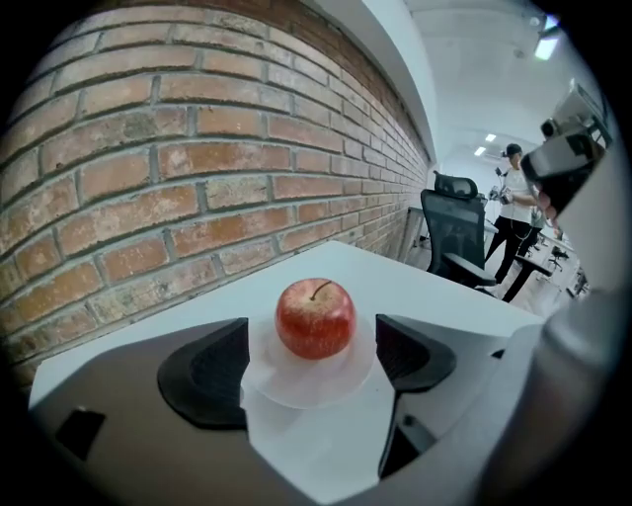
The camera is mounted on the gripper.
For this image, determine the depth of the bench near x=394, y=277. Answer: 0.267 m.
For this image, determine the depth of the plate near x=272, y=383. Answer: 0.113 m.
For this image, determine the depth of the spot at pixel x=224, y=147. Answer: 0.181 m.
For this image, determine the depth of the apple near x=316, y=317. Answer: 0.111 m.
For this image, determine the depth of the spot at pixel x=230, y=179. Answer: 0.205 m.
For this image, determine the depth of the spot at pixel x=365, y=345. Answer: 0.146 m.
